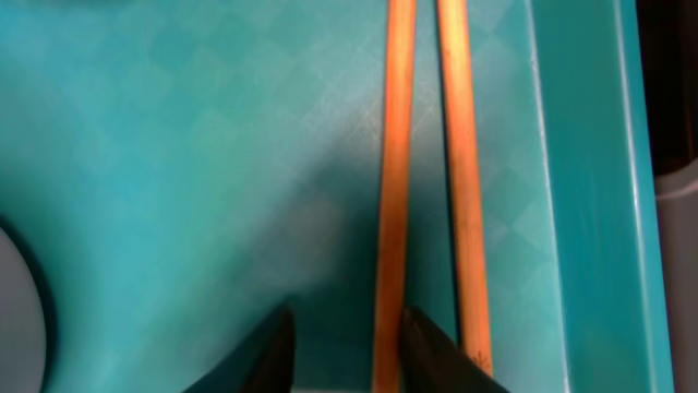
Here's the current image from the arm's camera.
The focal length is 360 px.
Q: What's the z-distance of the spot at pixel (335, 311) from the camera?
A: 9.9 cm.
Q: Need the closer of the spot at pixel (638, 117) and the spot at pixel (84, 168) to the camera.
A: The spot at pixel (638, 117).
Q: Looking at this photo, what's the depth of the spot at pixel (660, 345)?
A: 8.0 cm.
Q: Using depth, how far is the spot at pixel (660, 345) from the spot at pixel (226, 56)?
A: 13.1 cm.
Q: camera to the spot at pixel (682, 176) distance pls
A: 7.5 cm.
